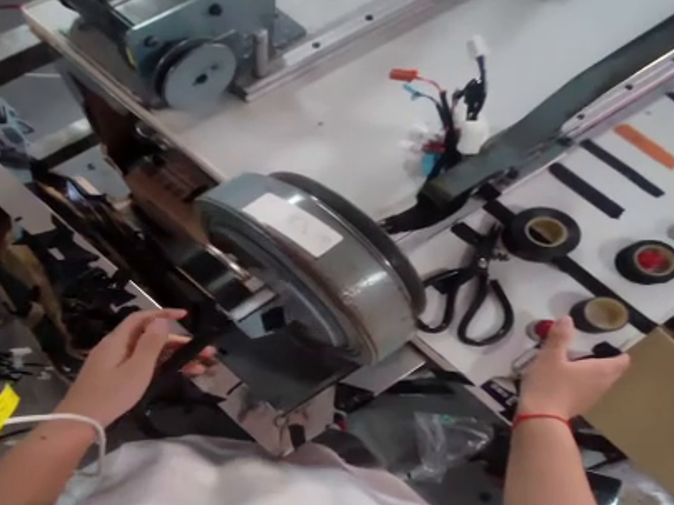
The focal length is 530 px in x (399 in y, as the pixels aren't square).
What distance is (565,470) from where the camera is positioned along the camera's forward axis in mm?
399

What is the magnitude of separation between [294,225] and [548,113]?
0.911 feet

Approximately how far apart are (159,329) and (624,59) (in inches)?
18.38

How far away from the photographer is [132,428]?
503mm

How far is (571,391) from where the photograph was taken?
1.602 ft

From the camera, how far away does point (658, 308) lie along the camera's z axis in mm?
594

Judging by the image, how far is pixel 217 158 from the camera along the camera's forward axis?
578 millimetres

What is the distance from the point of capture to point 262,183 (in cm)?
37.9

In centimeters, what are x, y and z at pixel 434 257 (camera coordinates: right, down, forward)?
(9.7, 0.9, 56.3)

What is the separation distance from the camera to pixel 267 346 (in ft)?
4.538

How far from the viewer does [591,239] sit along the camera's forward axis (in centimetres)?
60.3

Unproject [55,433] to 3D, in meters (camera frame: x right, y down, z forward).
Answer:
(-0.199, 0.167, 0.333)

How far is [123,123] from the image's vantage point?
767mm

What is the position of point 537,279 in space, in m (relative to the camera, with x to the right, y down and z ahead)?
(0.204, 0.040, 0.573)
